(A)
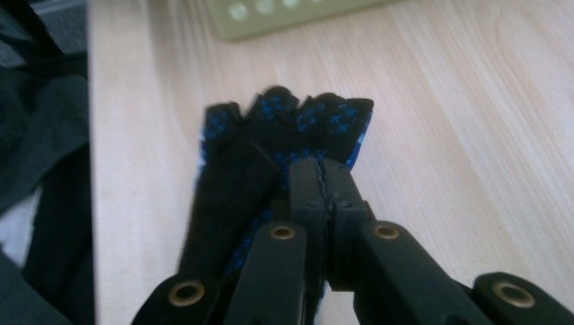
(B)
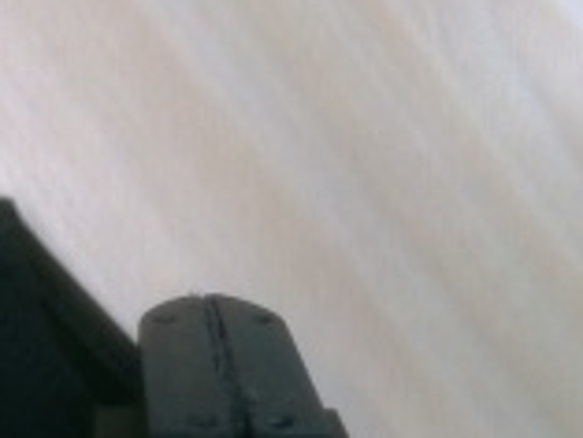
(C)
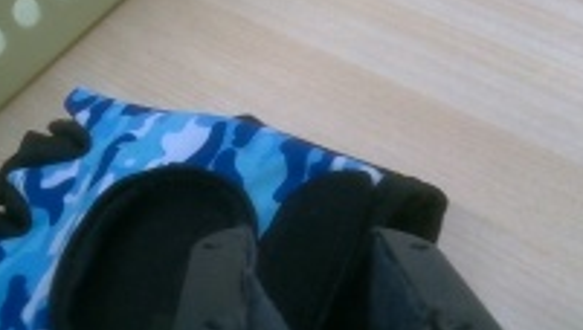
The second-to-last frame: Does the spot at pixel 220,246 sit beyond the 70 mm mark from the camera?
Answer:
yep
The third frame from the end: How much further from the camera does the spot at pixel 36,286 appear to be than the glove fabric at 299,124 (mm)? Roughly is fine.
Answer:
approx. 73 mm
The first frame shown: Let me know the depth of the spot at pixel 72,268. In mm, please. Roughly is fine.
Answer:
approx. 236 mm
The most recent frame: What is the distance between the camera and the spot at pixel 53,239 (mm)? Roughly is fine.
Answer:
approx. 149 mm
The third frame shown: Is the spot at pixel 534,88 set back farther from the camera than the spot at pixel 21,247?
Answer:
yep
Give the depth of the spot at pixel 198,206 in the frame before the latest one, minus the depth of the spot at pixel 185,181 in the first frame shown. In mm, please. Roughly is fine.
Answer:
-24 mm
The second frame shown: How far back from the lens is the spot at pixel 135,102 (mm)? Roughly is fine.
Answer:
approx. 138 mm
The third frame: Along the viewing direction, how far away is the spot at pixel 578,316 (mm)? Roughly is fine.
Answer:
approx. 139 mm
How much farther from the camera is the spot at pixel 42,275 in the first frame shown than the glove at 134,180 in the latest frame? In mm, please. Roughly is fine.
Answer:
86 mm
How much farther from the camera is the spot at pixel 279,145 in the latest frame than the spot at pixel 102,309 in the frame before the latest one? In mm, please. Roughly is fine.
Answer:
26 mm
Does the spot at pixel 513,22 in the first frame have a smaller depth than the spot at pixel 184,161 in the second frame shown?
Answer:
nope
